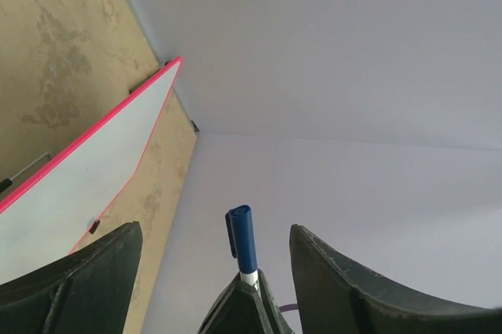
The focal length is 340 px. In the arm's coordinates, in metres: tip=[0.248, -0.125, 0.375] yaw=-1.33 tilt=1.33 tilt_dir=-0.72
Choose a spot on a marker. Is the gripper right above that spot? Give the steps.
Marker: pixel (239, 215)
Going straight down, the gripper lands: left of the image
Gap right in the image: about 0.024 m
Gap up in the image: about -0.001 m
Image right, in the arm's axes = (cos(yaw), sin(yaw)) = (cos(-1.33), sin(-1.33)) = (0.238, -0.971)
Image up, in the arm's axes = (-sin(yaw), cos(yaw)) = (0.971, 0.238)
Move = gap right * image right + gap up * image up = 0.024 * (0.238, -0.971) + (-0.001) * (0.971, 0.238) = (0.005, -0.024) m
New position = tip + move = (0.248, -0.125) + (0.005, -0.024) = (0.253, -0.149) m
Length of the move = sqrt(0.005^2 + (-0.024)^2) = 0.025 m
Lined up (within 0.02 m)? 0.025 >= 0.02, so no
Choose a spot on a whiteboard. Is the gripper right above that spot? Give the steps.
Whiteboard: pixel (27, 233)
Going straight down, the gripper lands: left of the image
Gap right in the image: about 0.102 m
Gap up in the image: about -0.075 m
Image right, in the arm's axes = (cos(yaw), sin(yaw)) = (cos(-1.33), sin(-1.33)) = (0.238, -0.971)
Image up, in the arm's axes = (-sin(yaw), cos(yaw)) = (0.971, 0.238)
Move = gap right * image right + gap up * image up = 0.102 * (0.238, -0.971) + (-0.075) * (0.971, 0.238) = (-0.049, -0.117) m
New position = tip + move = (0.248, -0.125) + (-0.049, -0.117) = (0.199, -0.242) m
Length of the move = sqrt((-0.049)^2 + (-0.117)^2) = 0.127 m
Lined up (within 0.02 m)? 0.127 >= 0.02, so no
